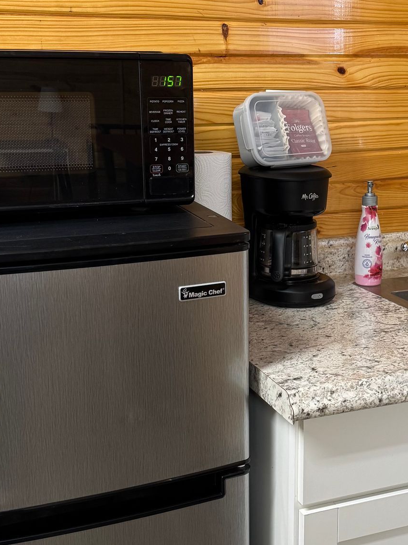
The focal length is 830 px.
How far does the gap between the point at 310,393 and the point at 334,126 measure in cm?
84

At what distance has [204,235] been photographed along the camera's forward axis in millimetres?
1202

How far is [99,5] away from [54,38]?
11cm

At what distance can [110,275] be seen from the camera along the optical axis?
1.16 m

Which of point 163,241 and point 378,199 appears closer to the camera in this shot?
point 163,241

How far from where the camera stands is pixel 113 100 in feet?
4.29

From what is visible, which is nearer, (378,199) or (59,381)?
(59,381)

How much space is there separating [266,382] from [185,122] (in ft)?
1.44

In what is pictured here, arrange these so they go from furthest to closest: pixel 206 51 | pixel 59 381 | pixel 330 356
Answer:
pixel 206 51
pixel 330 356
pixel 59 381

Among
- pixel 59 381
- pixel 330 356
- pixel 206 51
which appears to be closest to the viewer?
pixel 59 381

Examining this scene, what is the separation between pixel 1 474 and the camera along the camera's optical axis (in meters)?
1.16

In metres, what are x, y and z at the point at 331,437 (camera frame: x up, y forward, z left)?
(-0.25, 1.26, -0.19)

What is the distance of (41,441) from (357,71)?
1131 millimetres

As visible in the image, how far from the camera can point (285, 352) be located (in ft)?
4.57

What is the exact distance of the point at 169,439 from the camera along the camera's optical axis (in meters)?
1.24

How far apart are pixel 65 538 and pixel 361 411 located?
0.47m

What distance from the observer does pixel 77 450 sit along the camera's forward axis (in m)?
1.19

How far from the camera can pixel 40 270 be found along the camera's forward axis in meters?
1.12

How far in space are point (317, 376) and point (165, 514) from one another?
0.31m

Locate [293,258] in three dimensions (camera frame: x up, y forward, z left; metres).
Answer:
(0.03, 1.65, -0.18)

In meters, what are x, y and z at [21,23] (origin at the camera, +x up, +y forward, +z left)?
(0.47, 1.60, 0.34)

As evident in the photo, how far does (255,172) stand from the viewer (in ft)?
5.38

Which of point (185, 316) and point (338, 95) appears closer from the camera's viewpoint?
point (185, 316)
